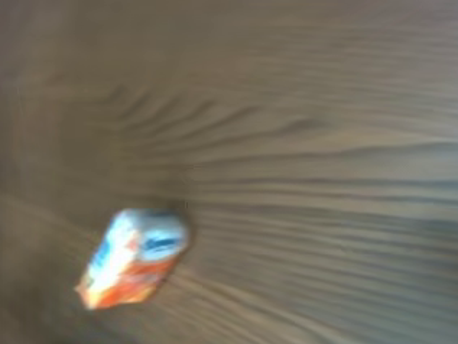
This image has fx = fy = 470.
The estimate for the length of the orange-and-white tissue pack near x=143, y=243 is 83 millimeters.
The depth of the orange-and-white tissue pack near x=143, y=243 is 306 millimeters.
